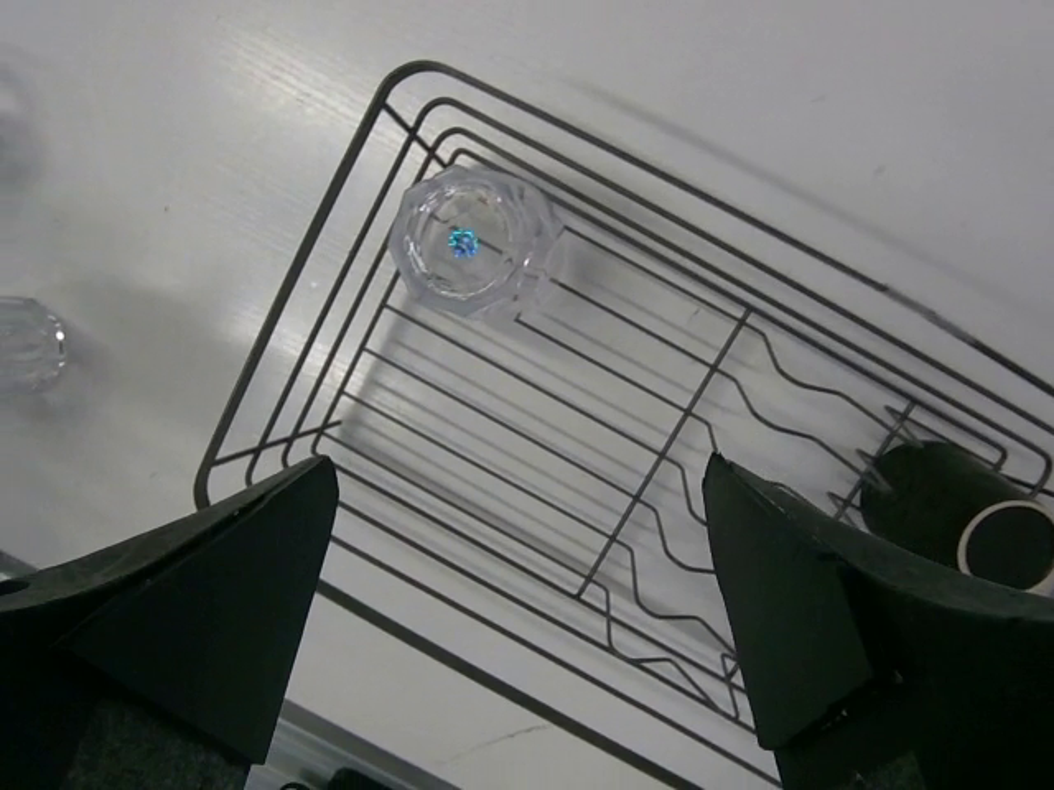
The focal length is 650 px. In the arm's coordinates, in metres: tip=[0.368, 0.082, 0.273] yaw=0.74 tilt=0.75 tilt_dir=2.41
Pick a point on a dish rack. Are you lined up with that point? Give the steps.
Dish rack: pixel (521, 460)
Going straight down, the gripper lands at: (573, 366)
Error right in the picture ≈ -0.033 m
Error up in the picture ≈ -0.060 m
Picture right, in the arm's axes = (cos(yaw), sin(yaw)) = (cos(0.74), sin(0.74)) = (0.738, 0.674)
Picture up, in the arm's axes = (-sin(yaw), cos(yaw)) = (-0.674, 0.738)
Move = error right × picture right + error up × picture up = -0.033 × (0.738, 0.674) + (-0.060) × (-0.674, 0.738) = (0.016, -0.067) m
Goal = tip + move = (0.368, 0.082) + (0.016, -0.067) = (0.384, 0.015) m
Distance to move = √(0.016² + (-0.067)²) = 0.069 m
Lined up (within 0.02 m)? 0.069 ≥ 0.02, so no
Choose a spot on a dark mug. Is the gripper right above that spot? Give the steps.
Dark mug: pixel (946, 509)
Going straight down, the gripper lands at: (573, 366)
Error right in the picture ≈ 0.187 m
Error up in the picture ≈ -0.060 m
Picture right, in the arm's axes = (cos(yaw), sin(yaw)) = (cos(0.74), sin(0.74)) = (0.738, 0.674)
Picture up, in the arm's axes = (-sin(yaw), cos(yaw)) = (-0.674, 0.738)
Move = error right × picture right + error up × picture up = 0.187 × (0.738, 0.674) + (-0.060) × (-0.674, 0.738) = (0.178, 0.082) m
Goal = tip + move = (0.368, 0.082) + (0.178, 0.082) = (0.546, 0.164) m
Distance to move = √(0.178² + 0.082²) = 0.196 m
Lined up (within 0.02 m)? 0.196 ≥ 0.02, so no
